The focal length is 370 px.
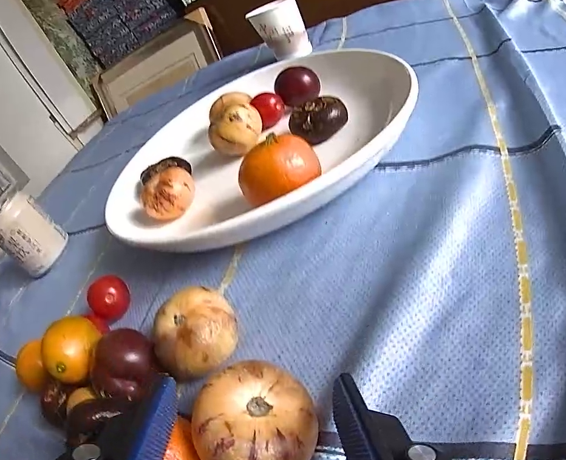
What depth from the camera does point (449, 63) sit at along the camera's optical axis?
300 mm

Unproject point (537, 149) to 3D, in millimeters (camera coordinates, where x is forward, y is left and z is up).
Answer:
(175, -145, 52)

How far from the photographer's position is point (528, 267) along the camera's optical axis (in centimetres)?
13.5

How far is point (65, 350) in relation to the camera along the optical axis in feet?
0.524

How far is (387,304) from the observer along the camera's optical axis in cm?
15.3

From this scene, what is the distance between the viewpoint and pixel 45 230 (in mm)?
341

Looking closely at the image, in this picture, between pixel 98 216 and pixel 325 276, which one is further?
pixel 98 216

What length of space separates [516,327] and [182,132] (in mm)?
339

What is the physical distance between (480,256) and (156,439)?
145 mm

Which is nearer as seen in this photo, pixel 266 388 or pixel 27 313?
pixel 266 388

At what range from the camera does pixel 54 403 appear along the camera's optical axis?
0.167 m

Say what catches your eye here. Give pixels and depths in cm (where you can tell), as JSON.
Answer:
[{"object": "pale speckled fruit", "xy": [254, 423], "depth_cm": 10.5}, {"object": "white plate", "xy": [382, 129]}]

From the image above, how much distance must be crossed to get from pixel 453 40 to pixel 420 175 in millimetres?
247

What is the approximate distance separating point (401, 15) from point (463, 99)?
0.979 feet

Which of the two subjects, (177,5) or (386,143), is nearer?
(386,143)

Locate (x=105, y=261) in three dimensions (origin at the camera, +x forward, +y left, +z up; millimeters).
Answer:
(294, 151, -24)

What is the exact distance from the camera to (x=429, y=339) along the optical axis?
134 millimetres

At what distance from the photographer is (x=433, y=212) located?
17.8 centimetres
